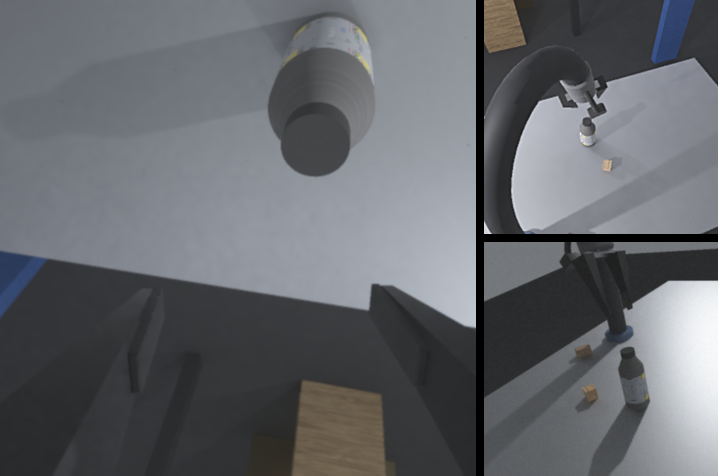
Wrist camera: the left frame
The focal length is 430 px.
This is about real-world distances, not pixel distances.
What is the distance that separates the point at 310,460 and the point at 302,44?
5.501 ft

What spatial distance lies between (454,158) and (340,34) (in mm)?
139

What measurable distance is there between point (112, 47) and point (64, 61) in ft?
0.141

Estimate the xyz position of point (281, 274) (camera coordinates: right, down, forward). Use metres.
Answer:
(0.042, 0.035, 0.419)

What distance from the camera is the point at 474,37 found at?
0.857 ft

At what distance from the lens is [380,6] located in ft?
0.858

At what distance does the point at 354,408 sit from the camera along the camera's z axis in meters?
1.765

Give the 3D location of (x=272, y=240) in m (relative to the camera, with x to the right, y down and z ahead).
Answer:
(0.032, 0.002, 0.394)

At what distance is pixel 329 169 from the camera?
193 millimetres

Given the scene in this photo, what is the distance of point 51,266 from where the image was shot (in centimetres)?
172.5

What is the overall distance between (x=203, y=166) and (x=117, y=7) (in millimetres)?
128

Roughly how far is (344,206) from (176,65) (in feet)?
0.555

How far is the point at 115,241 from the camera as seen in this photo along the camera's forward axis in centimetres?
43.7

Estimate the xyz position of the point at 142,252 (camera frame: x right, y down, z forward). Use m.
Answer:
(-0.097, 0.014, 0.439)

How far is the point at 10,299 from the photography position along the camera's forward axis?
4.637 feet

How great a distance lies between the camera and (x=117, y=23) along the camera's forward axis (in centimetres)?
30.0

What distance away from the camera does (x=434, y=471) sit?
2.131 metres
